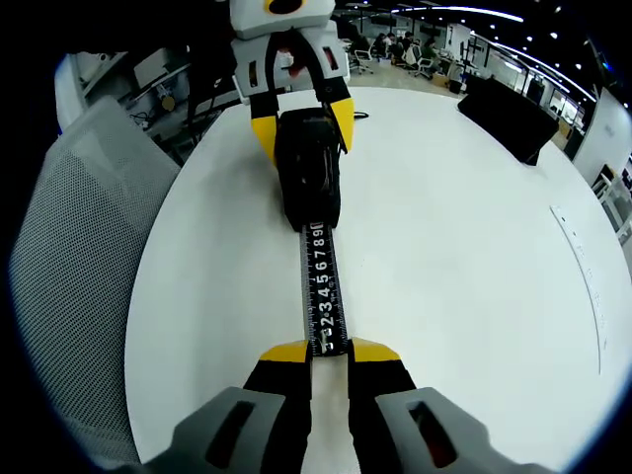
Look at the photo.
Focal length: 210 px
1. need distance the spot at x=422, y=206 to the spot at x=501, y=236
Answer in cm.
Approximately 9.6 cm.
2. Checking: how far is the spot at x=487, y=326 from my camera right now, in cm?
It's about 11.6 cm away.
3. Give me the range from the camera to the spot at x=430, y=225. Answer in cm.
The depth is 17.2 cm.
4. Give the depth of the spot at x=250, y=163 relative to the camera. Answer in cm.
Estimated at 24.5 cm.
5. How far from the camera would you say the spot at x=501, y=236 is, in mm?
159 mm.
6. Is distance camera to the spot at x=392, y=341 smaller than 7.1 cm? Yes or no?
no
